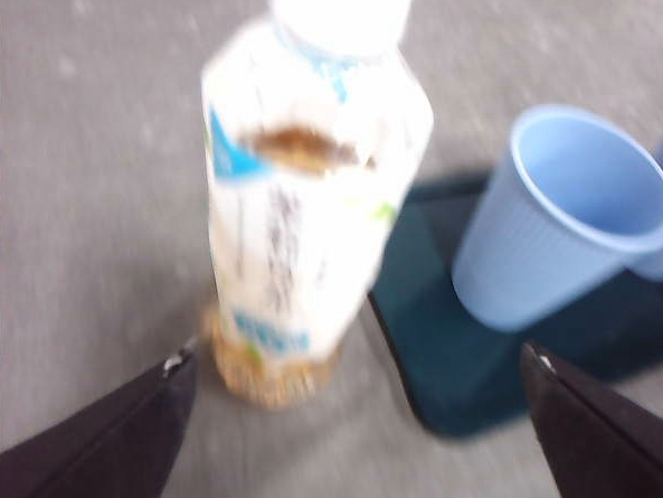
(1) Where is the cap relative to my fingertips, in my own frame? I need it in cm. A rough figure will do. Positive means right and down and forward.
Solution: (+0, -8, +1)
